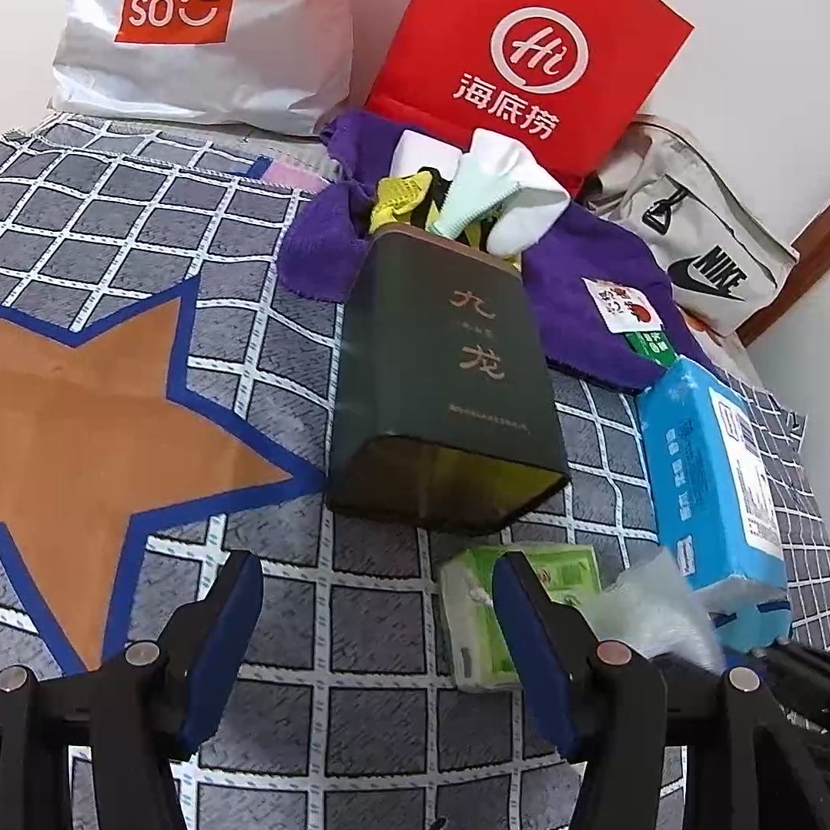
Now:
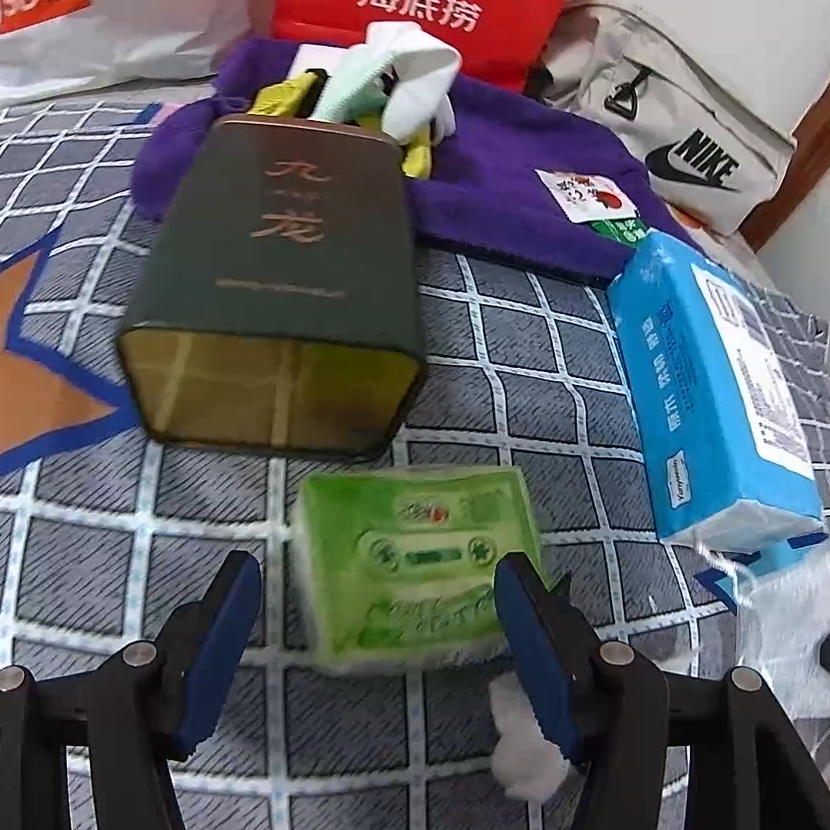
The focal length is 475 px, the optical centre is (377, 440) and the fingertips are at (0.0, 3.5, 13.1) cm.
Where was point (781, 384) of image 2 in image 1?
[764, 486]
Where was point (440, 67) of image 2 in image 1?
[551, 203]
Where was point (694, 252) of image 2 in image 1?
[711, 375]
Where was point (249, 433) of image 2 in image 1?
[409, 508]
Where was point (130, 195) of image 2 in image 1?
[272, 262]
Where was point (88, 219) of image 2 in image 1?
[229, 275]
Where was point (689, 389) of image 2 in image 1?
[700, 490]
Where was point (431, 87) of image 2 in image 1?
[539, 220]
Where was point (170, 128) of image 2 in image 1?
[324, 211]
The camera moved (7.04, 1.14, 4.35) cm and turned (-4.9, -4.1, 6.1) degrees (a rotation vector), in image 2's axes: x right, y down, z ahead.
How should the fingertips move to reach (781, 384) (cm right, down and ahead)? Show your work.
Match in image 1: (764, 486)
Lens distortion: too large to triangulate
Estimated depth ≈ 17.8 cm
Right of the camera ≈ 20.9 cm
Down from the camera ≈ -2.9 cm
From the fingertips = (right, down, depth) − fingertips = (20.9, -2.9, 17.8) − (0.0, 3.5, 13.1) = (20.9, -6.4, 4.7) cm
Between the fingers? no
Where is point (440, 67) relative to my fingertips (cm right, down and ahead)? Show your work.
Match in image 1: (551, 203)
Lens distortion: too large to triangulate
Estimated depth ≈ 17.4 cm
Right of the camera ≈ 3.0 cm
Down from the camera ≈ -18.0 cm
From the fingertips = (right, down, depth) − fingertips = (3.0, -18.0, 17.4) − (0.0, 3.5, 13.1) = (3.0, -21.5, 4.3) cm
Between the fingers? no
